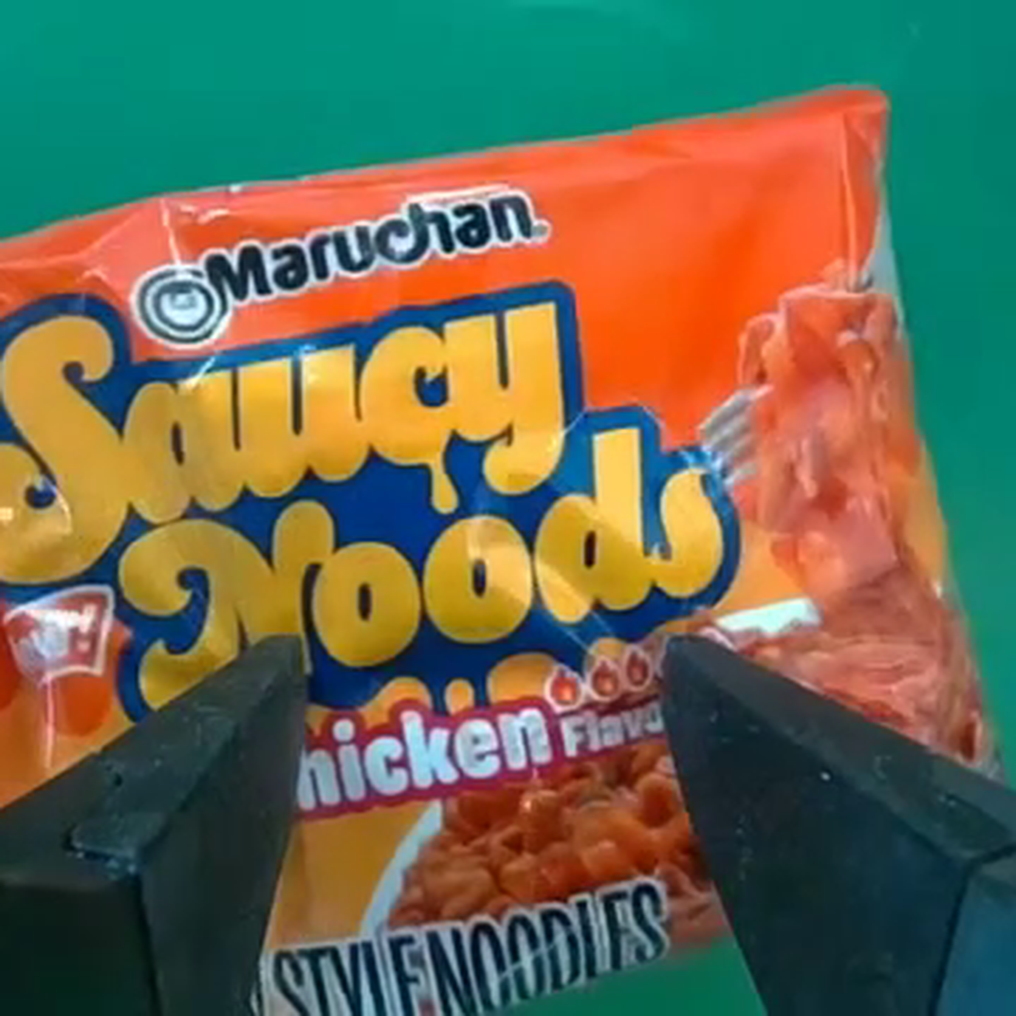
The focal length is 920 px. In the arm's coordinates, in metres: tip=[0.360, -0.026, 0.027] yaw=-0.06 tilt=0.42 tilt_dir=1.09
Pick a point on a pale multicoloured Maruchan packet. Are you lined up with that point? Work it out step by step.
Pale multicoloured Maruchan packet: at (455, 413)
Going straight down, the gripper lands at: (487, 675)
Gap right in the picture ≈ -0.004 m
Gap up in the picture ≈ 0.031 m
Picture right, in the arm's axes = (cos(yaw), sin(yaw)) = (cos(-0.06), sin(-0.06)) = (0.998, -0.060)
Picture up, in the arm's axes = (-sin(yaw), cos(yaw)) = (0.060, 0.998)
Move = gap right × picture right + gap up × picture up = -0.004 × (0.998, -0.060) + 0.031 × (0.060, 0.998) = (-0.002, 0.031) m
New position = tip + move = (0.360, -0.026) + (-0.002, 0.031) = (0.358, 0.005) m
Distance to move = √((-0.002)² + 0.031²) = 0.031 m
Lined up (within 0.02 m)? 0.031 ≥ 0.02, so no
